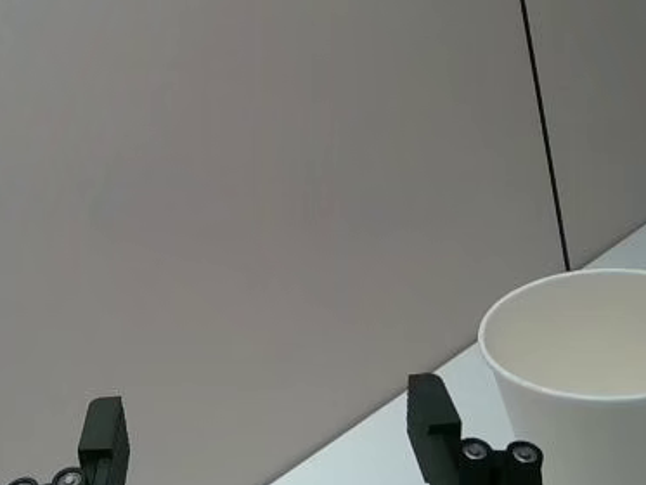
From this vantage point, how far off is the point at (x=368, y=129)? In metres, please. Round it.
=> About 0.39 metres
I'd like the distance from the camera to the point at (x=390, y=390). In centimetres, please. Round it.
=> About 45 centimetres
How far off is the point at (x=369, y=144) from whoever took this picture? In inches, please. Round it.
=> About 16 inches
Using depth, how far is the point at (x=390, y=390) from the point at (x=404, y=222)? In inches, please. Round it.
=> About 4 inches
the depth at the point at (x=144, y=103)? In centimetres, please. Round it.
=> About 31 centimetres
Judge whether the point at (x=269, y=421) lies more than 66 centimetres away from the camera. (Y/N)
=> N
